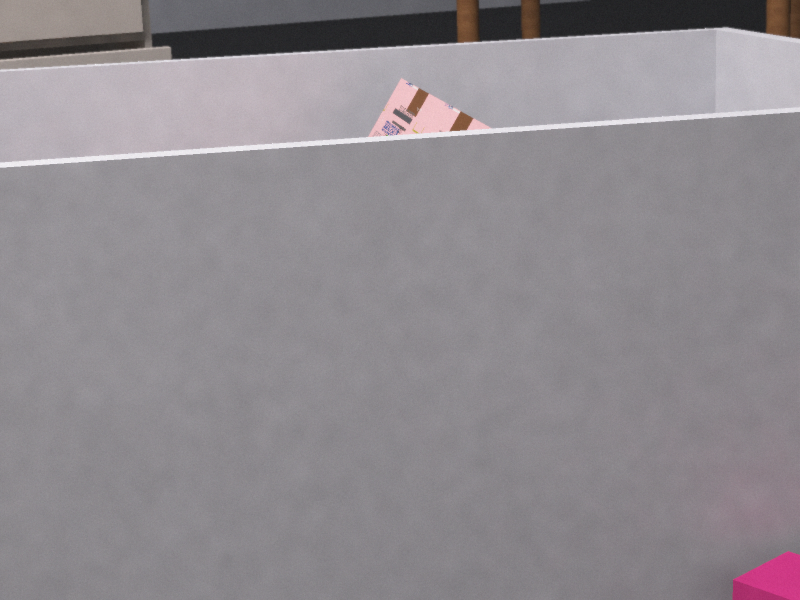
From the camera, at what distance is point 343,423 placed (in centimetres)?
59.2

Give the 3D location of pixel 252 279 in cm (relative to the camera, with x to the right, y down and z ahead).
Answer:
(-5.5, -0.8, 57.1)

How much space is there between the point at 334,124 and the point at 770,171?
0.404m

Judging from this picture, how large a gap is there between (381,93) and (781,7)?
98.2 cm

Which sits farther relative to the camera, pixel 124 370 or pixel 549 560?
pixel 549 560

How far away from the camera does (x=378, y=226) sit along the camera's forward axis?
576 millimetres

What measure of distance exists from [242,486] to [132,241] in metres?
0.105

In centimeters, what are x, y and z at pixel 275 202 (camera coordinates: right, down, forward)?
(-4.6, -3.6, 56.6)

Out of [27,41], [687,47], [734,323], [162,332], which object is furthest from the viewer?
[27,41]

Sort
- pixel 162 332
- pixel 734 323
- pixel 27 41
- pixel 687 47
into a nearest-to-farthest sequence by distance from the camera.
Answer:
pixel 162 332 → pixel 734 323 → pixel 687 47 → pixel 27 41

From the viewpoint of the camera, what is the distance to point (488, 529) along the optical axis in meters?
0.615

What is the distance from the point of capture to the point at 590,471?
618 mm

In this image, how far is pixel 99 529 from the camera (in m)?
0.582

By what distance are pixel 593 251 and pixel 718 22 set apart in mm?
3413

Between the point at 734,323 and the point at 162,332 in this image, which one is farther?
the point at 734,323

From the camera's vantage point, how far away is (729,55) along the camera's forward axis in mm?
976

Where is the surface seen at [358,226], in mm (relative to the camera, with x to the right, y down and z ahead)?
(-16, -28, 575)

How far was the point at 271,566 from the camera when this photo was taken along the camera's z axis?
1.967 feet

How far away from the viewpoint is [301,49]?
3.578 m

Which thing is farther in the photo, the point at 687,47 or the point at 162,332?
the point at 687,47

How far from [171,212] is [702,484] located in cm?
24.5

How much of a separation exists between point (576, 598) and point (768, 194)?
18.2 centimetres

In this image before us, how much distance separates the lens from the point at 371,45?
11.837 feet
